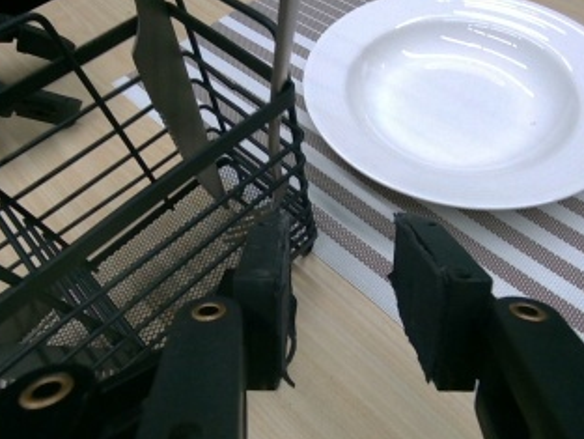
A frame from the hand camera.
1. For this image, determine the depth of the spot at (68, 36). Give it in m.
Depth: 0.395 metres.
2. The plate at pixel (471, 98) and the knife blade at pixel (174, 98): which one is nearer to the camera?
It looks like the knife blade is nearer.
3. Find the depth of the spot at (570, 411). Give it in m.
0.047 metres or so.
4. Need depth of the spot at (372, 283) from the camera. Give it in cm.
Around 23.2 centimetres.
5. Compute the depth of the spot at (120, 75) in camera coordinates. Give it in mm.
Its depth is about 355 millimetres.
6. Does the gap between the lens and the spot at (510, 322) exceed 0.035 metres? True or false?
true
